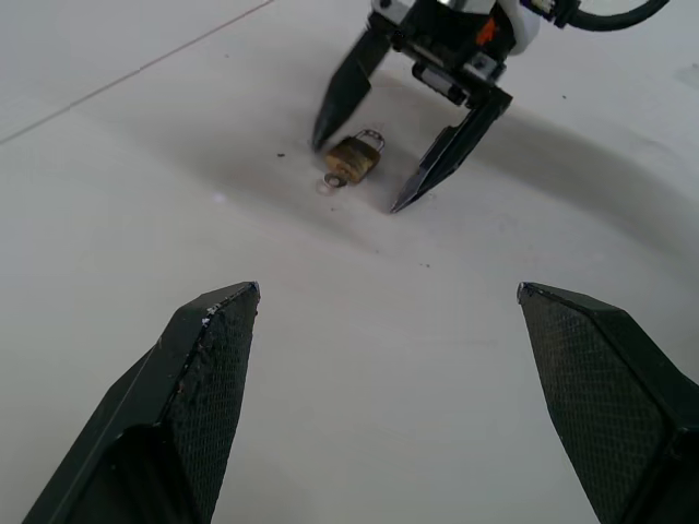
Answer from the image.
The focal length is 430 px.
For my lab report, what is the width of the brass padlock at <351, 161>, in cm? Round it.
2
